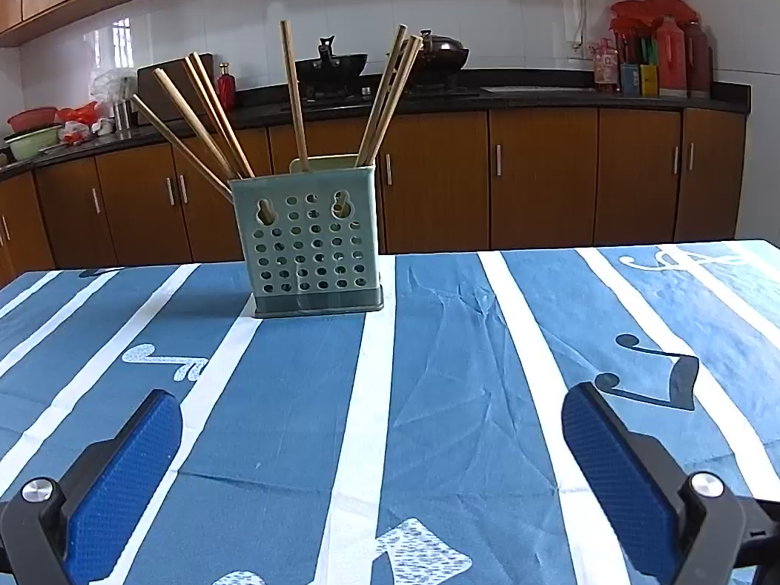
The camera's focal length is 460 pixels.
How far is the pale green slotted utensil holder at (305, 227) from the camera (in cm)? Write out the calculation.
Actual size ≈ 12.5 cm
Edges: (241, 241), (377, 231)
Apparent size = sqrt((377 - 241)^2 + (241 - 231)^2) = 136 px
Distance from the camera = focal length * actual size / apparent size = 460 * 12.5 / 136 = 42.3 cm
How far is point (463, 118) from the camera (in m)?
1.454
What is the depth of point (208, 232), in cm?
164.3
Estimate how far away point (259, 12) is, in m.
1.842
